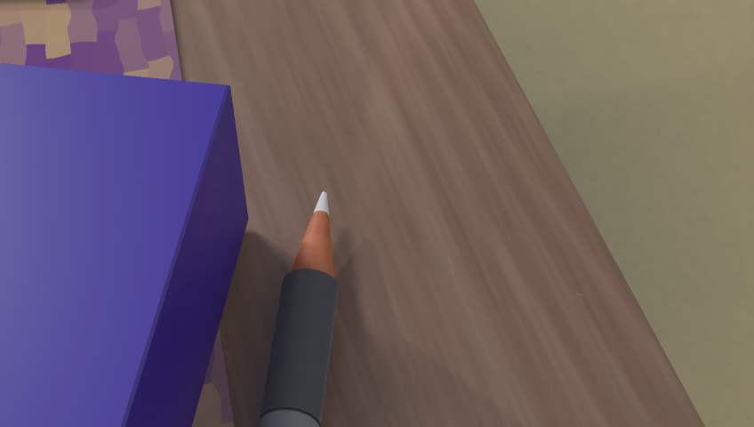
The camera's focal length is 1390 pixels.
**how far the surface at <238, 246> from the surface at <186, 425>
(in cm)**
6.5 cm

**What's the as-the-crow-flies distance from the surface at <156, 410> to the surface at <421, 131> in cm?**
15.3 cm

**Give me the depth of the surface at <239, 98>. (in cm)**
46.9 cm

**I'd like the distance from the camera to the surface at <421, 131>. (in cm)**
45.8 cm

